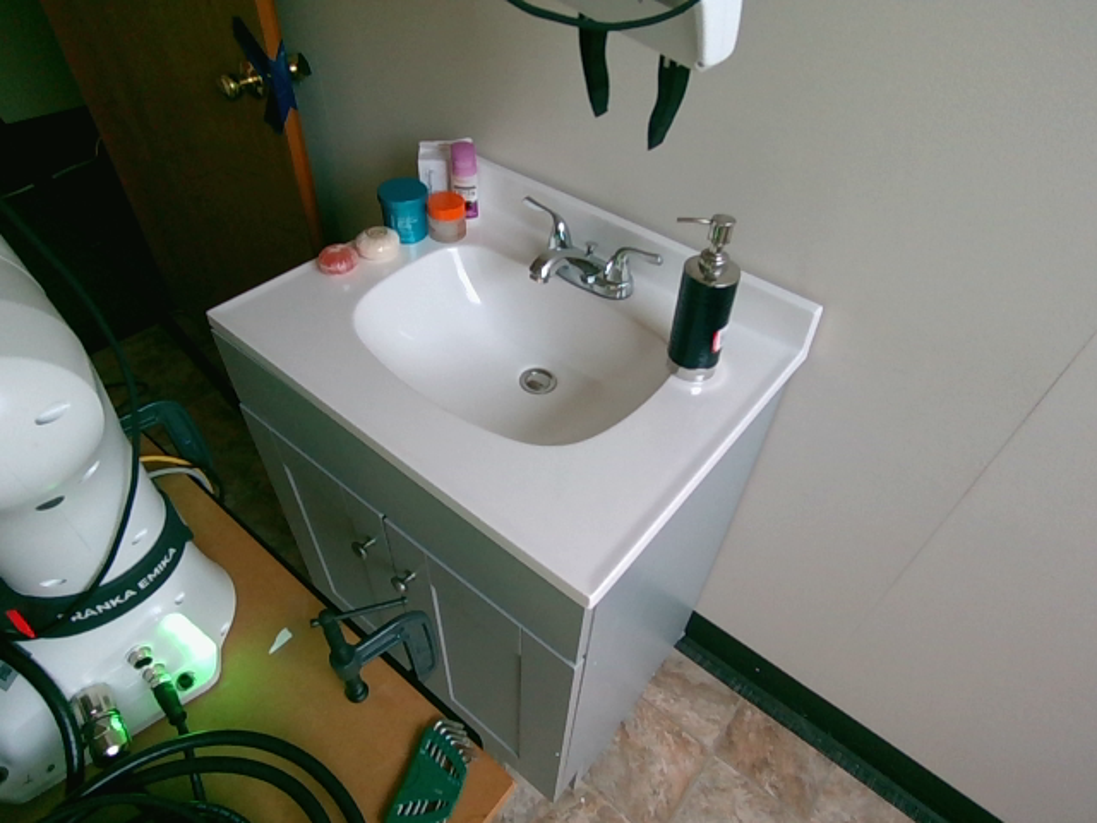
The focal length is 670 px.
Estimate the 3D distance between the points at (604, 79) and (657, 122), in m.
0.092
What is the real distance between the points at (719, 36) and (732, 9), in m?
0.020
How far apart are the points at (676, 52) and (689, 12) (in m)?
0.034
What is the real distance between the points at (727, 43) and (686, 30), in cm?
3.5
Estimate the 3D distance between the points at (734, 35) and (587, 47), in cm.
15.8
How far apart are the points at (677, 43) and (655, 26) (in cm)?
2.6
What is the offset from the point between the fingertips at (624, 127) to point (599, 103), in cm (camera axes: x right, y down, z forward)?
-2.5, -3.0, 1.3
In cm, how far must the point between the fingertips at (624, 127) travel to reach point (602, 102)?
4.1
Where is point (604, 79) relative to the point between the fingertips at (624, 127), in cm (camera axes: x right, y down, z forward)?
-2.1, -4.6, -0.4
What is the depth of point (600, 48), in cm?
63.8
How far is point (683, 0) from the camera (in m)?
0.520
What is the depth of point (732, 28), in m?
0.526
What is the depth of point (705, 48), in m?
0.523
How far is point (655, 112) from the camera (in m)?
0.611
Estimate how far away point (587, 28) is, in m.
0.621
